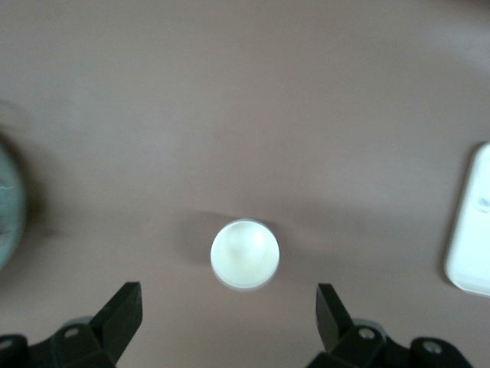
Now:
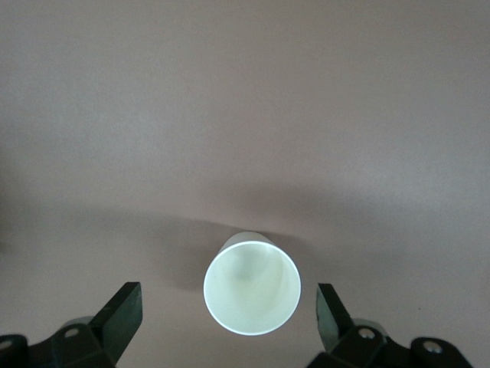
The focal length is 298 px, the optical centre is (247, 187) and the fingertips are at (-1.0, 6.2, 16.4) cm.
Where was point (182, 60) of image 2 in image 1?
[191, 93]
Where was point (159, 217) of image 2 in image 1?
[176, 210]
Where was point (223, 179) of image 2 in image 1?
[225, 181]
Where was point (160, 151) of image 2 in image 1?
[176, 160]
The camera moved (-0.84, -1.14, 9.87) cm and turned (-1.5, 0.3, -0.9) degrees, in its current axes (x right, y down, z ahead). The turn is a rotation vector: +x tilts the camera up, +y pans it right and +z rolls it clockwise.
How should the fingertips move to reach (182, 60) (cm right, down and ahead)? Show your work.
Same point in image 1: (191, 93)
Lens distortion: small
Without the rotation = (191, 93) rotated by (1.5, -0.3, 0.9) degrees = (190, 83)
Parallax in y = 83 - 60 = 23 px
Pixels from centre = 83 - 187 = -104 px
Depth = (focal length × move down - pixels from centre × move ahead) / parallax = (298 × (-1.14) - (-104) × 9.87) / 23 = (-339.72 - (-1026.48)) / 23 = 686.76 / 23 = 29.9 cm
Right of the camera = (x - centre x) × depth / focal length = (182 - 247) × 29.9 / 298 = -6.5 cm
Down from the camera = (y - centre y) × depth / focal length = (60 - 187) × 29.9 / 298 = -12.7 cm
From the fingertips = (right, down, depth) - fingertips = (-6.5, -12.7, 29.9) - (-1.0, 6.2, 16.4) = (-5.5, -18.9, 13.5) cm
Between the fingers? no
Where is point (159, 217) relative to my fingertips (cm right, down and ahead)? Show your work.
Same point in image 1: (176, 210)
Lens distortion: small
Without the rotation = (176, 210) rotated by (1.5, -0.3, 0.9) degrees = (174, 201)
Parallax in y = 201 - 217 = -16 px
Pixels from centre = 201 - 187 = 14 px
Depth = (focal length × move down - pixels from centre × move ahead) / parallax = (298 × (-1.14) - 14 × 9.87) / (-16) = (-339.72 - 138.18) / (-16) = -477.9 / (-16) = 29.9 cm
Right of the camera = (x - centre x) × depth / focal length = (159 - 247) × 29.9 / 298 = -8.8 cm
Down from the camera = (y - centre y) × depth / focal length = (217 - 187) × 29.9 / 298 = 3.0 cm
From the fingertips = (right, down, depth) - fingertips = (-8.8, 3.0, 29.9) - (-1.0, 6.2, 16.4) = (-7.8, -3.2, 13.5) cm
Between the fingers? no
